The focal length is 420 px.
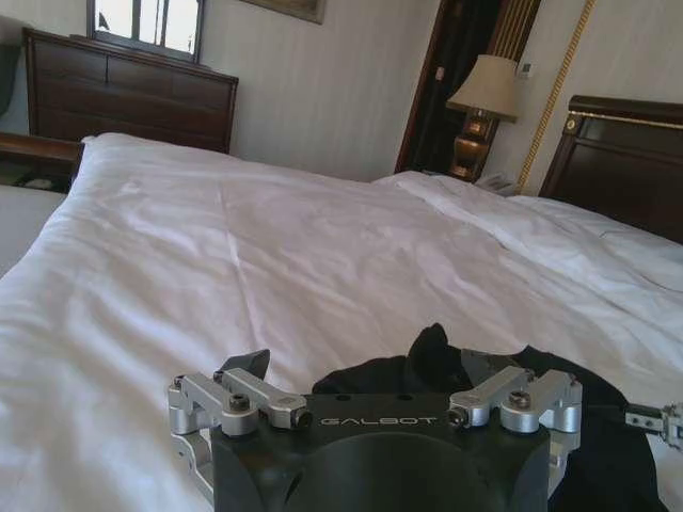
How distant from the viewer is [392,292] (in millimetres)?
719

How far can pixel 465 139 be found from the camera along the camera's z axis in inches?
100.64

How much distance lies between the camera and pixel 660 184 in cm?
176.1

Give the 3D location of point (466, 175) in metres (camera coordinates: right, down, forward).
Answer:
(0.773, -0.543, 2.633)

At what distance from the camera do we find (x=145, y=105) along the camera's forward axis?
2.597m

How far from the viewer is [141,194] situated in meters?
0.895

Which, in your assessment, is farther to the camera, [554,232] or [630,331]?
[554,232]

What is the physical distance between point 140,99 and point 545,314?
8.715 feet

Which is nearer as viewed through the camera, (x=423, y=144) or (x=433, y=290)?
(x=433, y=290)

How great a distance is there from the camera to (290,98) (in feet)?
11.015

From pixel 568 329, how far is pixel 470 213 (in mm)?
688

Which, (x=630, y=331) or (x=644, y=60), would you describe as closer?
(x=630, y=331)

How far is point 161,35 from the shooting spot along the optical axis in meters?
2.863

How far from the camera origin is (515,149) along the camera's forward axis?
100.52 inches

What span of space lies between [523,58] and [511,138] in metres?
0.486

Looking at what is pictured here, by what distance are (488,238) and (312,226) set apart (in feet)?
1.867

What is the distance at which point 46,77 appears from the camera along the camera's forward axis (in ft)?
7.804

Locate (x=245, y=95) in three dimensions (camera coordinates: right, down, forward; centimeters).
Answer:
(-75.1, -128.6, 323.1)

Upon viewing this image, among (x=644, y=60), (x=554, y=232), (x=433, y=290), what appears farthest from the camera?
(x=644, y=60)

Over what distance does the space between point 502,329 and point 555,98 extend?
2.111 metres

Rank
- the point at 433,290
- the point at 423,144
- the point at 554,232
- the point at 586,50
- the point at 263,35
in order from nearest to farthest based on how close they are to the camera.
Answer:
the point at 433,290 → the point at 554,232 → the point at 586,50 → the point at 263,35 → the point at 423,144

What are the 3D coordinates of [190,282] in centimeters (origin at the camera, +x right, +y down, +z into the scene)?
(-21.3, 2.8, 58.6)

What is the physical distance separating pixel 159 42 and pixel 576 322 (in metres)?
3.144
